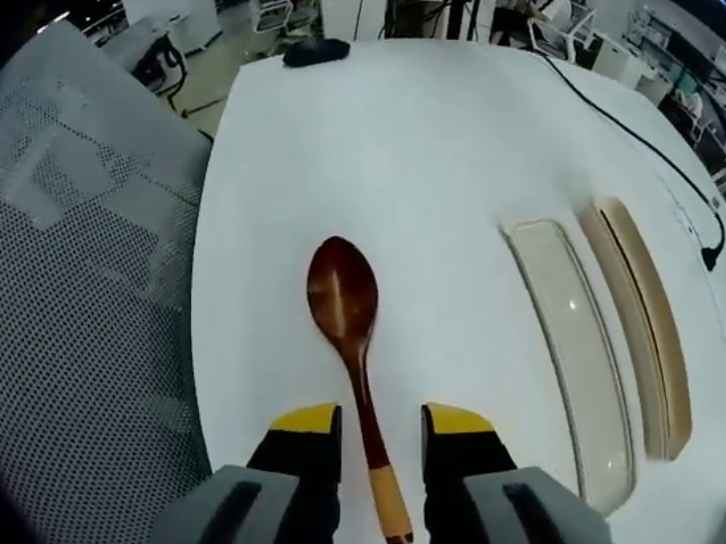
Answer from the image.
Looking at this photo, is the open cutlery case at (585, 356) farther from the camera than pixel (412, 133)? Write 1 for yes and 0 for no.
0
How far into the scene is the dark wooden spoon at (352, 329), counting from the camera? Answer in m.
That's 0.150m.
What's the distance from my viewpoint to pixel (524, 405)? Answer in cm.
I'd estimate 13.2cm.
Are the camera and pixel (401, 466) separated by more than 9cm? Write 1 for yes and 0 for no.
1
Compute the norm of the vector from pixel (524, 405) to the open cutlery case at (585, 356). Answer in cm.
It's about 5.9cm.
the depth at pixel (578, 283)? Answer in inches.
Around 6.4in.
